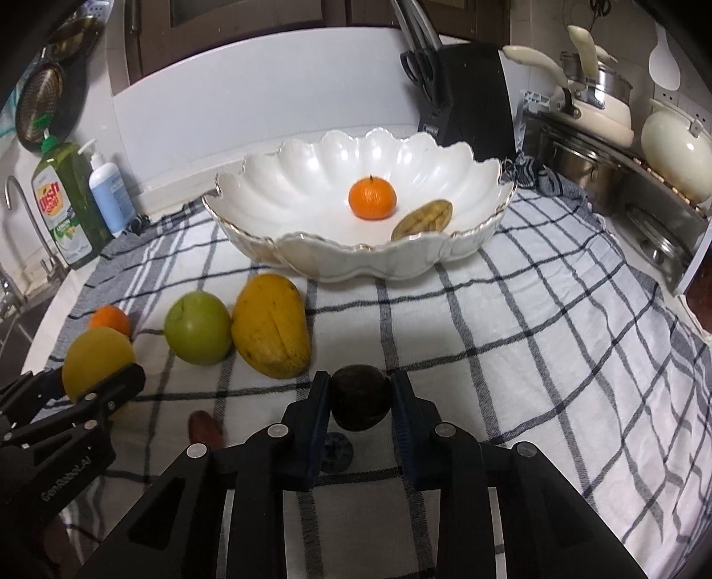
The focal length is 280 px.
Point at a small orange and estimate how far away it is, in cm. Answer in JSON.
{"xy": [372, 196], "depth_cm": 24.4}
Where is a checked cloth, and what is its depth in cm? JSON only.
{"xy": [537, 338], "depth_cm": 17.1}
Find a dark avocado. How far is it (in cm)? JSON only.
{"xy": [359, 390], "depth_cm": 10.8}
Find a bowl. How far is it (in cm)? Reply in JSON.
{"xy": [283, 209], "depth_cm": 28.7}
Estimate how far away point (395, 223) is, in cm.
25.8
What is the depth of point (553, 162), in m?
0.33
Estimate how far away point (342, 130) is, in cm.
39.0
